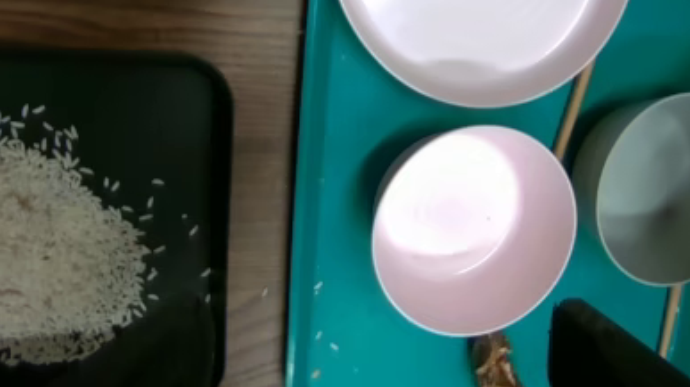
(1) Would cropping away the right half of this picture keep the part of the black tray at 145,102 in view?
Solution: Yes
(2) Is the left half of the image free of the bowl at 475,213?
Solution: Yes
